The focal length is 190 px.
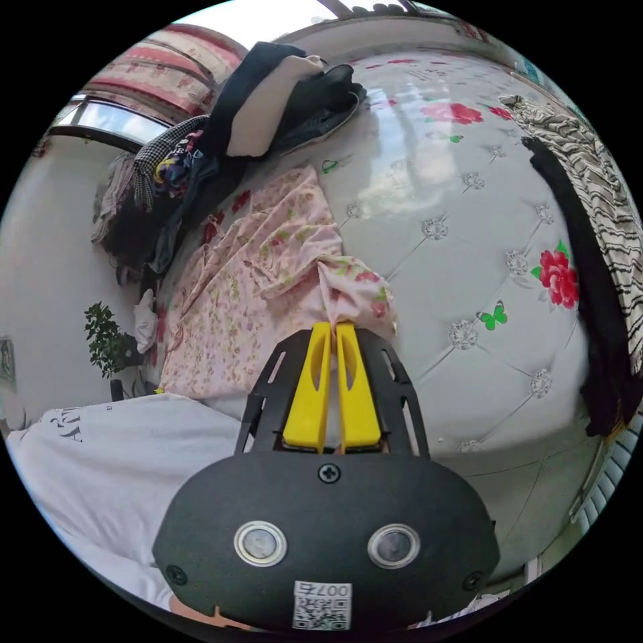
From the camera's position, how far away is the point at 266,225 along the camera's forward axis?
409mm

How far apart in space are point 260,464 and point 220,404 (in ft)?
1.681

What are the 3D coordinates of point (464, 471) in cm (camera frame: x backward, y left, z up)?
(-18.1, -21.1, -21.5)

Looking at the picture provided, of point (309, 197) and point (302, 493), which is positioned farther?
point (309, 197)

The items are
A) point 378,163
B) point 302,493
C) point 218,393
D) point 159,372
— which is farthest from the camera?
point 159,372

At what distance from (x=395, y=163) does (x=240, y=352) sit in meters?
0.534

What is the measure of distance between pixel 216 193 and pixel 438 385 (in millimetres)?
957

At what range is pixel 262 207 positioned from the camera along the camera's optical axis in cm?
45.3

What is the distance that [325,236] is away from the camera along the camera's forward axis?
0.312 metres

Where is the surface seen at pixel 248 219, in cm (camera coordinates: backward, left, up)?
(-44.0, 20.2, 29.3)

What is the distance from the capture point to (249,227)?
1.437 feet

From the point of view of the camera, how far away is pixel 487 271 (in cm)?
19.8

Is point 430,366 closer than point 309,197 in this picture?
Yes

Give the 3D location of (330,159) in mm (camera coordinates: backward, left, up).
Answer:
(-364, -19, 422)

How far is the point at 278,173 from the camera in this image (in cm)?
46.2

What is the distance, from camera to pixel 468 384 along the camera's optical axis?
0.651 feet

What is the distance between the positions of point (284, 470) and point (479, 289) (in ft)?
0.962

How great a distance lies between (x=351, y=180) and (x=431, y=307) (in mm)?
308

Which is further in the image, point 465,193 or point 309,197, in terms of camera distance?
point 309,197

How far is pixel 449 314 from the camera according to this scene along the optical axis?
0.732 ft

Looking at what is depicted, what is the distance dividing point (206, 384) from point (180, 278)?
1.943ft

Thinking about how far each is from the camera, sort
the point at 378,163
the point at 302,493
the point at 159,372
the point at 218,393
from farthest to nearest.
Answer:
the point at 159,372
the point at 218,393
the point at 378,163
the point at 302,493

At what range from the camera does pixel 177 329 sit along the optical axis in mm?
650
